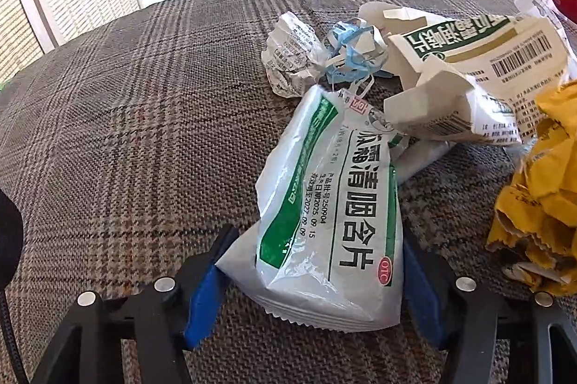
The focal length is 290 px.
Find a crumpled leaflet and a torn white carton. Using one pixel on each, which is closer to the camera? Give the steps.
Crumpled leaflet: at (290, 55), depth ≈ 16.0 cm
Torn white carton: at (478, 60), depth ≈ 12.1 cm
Depths: 12.1 < 16.0
Closer to the camera: torn white carton
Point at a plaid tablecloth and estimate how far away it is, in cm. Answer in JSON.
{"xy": [106, 134], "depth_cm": 16.3}
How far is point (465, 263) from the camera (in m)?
0.111
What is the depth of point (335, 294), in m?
0.084
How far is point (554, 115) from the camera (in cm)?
6.8
